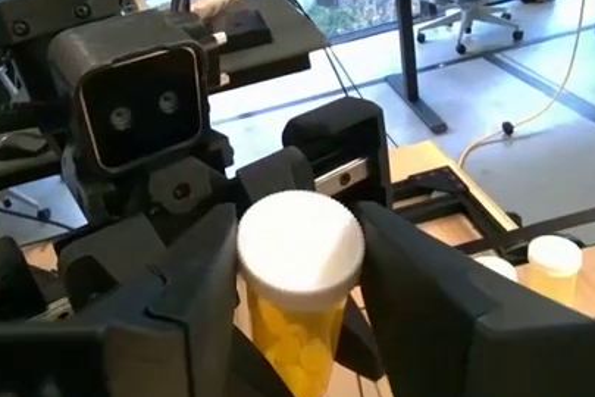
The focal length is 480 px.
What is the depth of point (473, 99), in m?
2.560
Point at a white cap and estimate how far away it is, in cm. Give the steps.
Pixel: (301, 244)
Edge pixels: (300, 191), (300, 309)
Span in pixels = 309 − 191 = 118 px
Physical span ≈ 2.5 cm
Distance from the camera = focal length × physical span ÷ span in pixels = 480 × 2.5 ÷ 118 = 10.2 cm
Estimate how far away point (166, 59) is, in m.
0.156
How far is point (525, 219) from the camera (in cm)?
172.8
